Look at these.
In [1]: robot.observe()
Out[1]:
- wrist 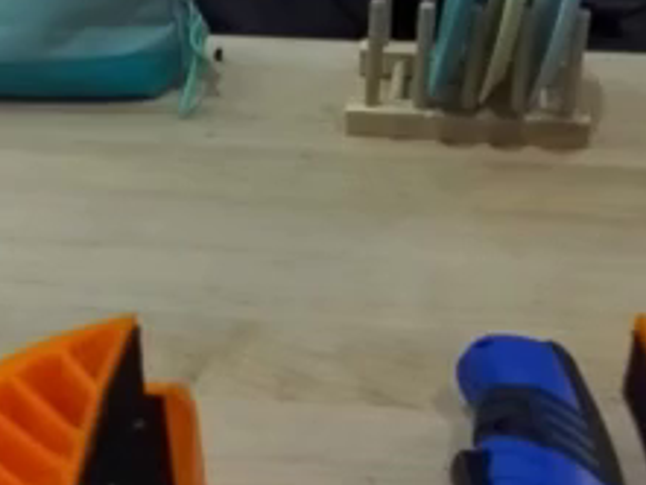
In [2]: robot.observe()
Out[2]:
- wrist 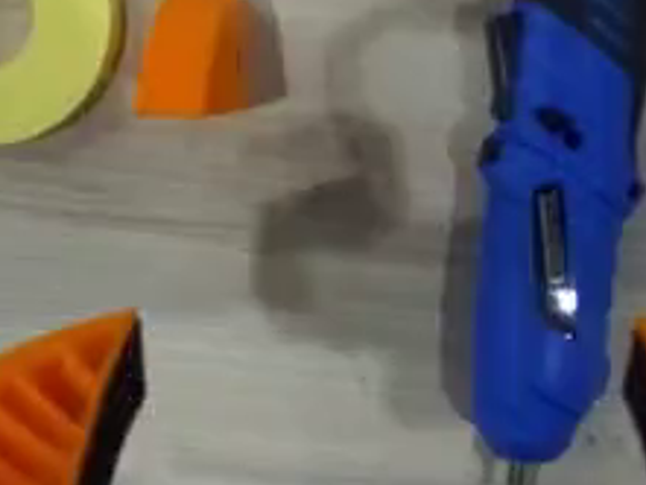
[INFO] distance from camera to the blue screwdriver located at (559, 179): 345mm
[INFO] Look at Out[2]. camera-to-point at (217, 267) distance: 396mm
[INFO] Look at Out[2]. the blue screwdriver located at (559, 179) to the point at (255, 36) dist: 120mm
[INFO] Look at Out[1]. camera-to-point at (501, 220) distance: 509mm
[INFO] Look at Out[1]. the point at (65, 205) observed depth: 516mm
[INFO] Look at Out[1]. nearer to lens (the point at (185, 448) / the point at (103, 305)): the point at (185, 448)
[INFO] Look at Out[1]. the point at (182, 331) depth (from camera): 441mm
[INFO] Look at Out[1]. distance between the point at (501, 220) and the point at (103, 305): 189mm
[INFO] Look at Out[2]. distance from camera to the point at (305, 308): 397mm
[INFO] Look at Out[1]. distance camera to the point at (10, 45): 582mm
